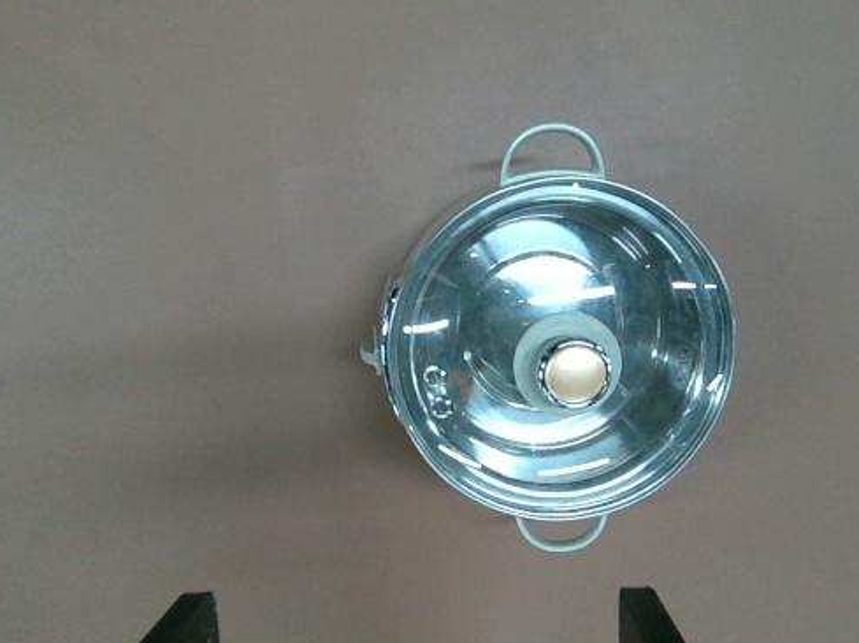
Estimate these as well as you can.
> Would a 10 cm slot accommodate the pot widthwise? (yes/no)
No.
